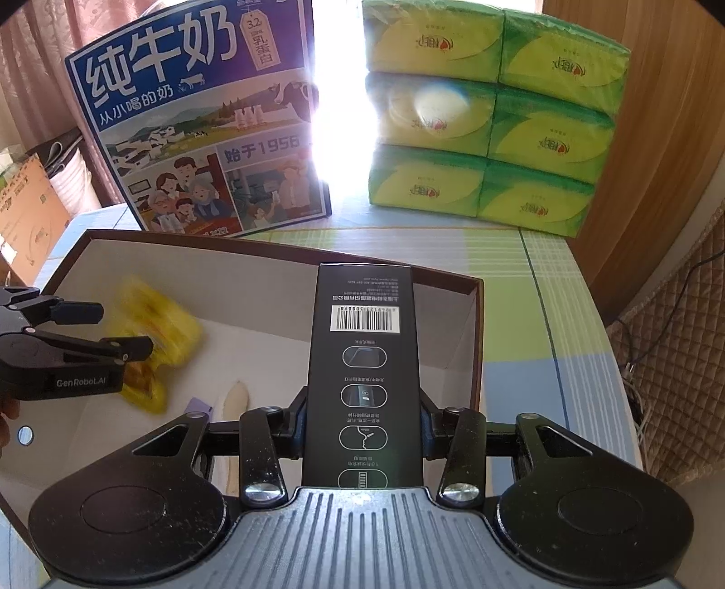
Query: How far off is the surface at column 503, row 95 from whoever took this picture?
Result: 25.3 centimeters
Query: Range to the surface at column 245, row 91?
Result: 24.1 centimeters
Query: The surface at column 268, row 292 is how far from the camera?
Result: 24.1 centimeters
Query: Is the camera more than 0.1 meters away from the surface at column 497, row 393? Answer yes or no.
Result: yes
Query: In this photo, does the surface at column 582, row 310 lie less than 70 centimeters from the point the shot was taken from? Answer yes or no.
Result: yes
